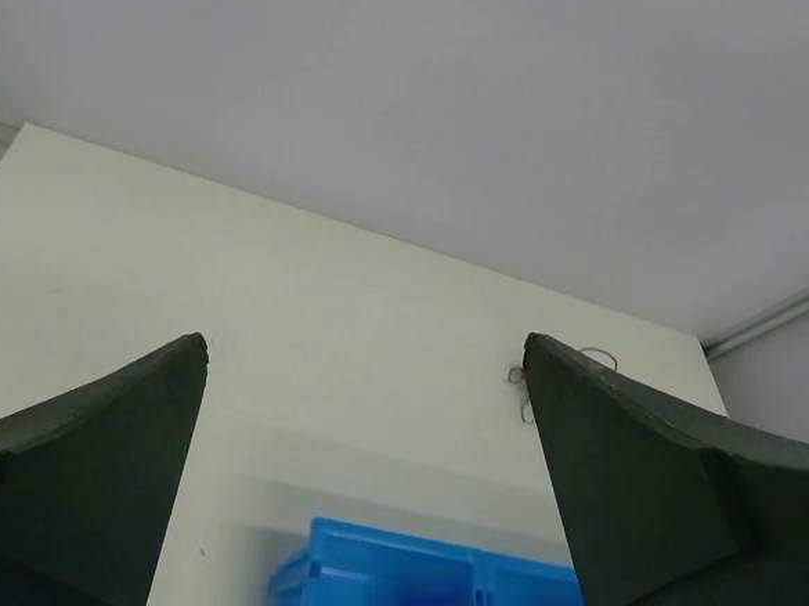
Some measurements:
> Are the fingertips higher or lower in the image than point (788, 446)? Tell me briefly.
In the image, the fingertips appear higher than point (788, 446).
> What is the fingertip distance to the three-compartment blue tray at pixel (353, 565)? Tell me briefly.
Estimated at 40.2 cm.
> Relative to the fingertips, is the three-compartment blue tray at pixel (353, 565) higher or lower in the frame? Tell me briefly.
In the frame, the three-compartment blue tray at pixel (353, 565) appears lower than the fingertips.
